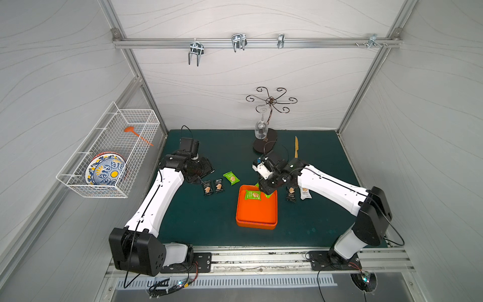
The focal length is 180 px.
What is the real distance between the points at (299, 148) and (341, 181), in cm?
63.6
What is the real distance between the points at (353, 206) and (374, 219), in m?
0.05
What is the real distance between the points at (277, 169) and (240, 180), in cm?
40.5
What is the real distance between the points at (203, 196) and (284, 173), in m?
0.51
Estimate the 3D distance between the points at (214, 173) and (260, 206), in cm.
33.1
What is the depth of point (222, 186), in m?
0.96
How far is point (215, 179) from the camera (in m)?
0.99
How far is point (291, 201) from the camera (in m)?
0.92
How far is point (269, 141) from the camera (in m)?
1.17
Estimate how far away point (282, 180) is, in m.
0.61
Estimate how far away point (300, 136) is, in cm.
121.0
